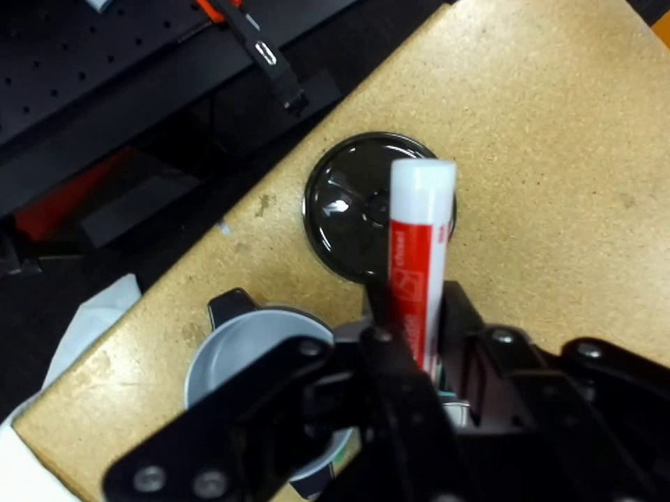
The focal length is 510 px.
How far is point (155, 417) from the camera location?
1.385ft

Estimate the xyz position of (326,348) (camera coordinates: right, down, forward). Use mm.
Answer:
(-2, 23, 121)

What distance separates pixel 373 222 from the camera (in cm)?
40.9

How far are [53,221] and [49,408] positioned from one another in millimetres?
865

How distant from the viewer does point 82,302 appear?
3.861 feet

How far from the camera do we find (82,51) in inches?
15.21

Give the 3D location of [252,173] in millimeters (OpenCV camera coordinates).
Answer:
(-189, -179, 1177)

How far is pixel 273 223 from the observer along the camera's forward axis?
418 millimetres

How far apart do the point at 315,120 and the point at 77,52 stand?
80.3 cm

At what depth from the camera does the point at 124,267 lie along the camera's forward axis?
3.865 ft

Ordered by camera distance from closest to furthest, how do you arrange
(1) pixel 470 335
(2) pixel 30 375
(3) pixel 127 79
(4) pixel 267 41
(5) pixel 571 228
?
(1) pixel 470 335, (4) pixel 267 41, (3) pixel 127 79, (5) pixel 571 228, (2) pixel 30 375

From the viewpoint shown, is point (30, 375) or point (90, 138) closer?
point (90, 138)

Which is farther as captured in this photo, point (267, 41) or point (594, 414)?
point (267, 41)

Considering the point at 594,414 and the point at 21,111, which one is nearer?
the point at 594,414

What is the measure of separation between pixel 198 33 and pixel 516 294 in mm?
331

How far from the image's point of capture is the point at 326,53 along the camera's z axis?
3.812 feet

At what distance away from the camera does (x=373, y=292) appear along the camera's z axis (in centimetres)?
15.8

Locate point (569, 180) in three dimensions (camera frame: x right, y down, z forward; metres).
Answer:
(0.192, -0.058, 0.425)

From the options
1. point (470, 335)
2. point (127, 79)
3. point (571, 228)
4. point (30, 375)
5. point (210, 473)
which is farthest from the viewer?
point (30, 375)

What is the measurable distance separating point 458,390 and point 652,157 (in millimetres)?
375

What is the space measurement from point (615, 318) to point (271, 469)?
0.410 m

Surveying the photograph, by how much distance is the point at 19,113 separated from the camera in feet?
1.263

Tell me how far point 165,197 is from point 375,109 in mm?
780
